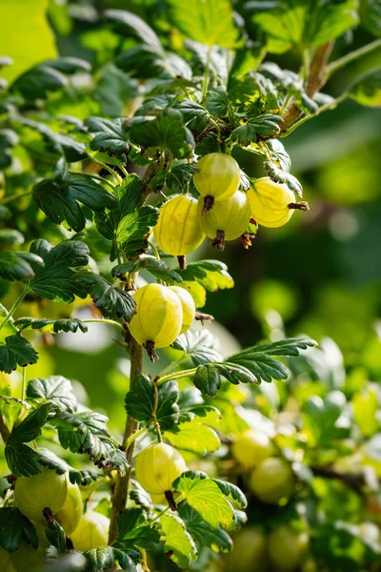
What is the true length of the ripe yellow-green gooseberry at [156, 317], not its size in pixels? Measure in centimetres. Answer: Best guess, 2.6cm.
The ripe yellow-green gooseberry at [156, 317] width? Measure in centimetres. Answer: I'd put it at 1.6cm.
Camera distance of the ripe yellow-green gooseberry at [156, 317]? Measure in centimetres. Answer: The ripe yellow-green gooseberry at [156, 317] sits about 36.6cm away.
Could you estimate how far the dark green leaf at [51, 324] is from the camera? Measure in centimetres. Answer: Somewhere near 37.9cm.
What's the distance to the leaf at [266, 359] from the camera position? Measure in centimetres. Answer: 38.9cm or so.
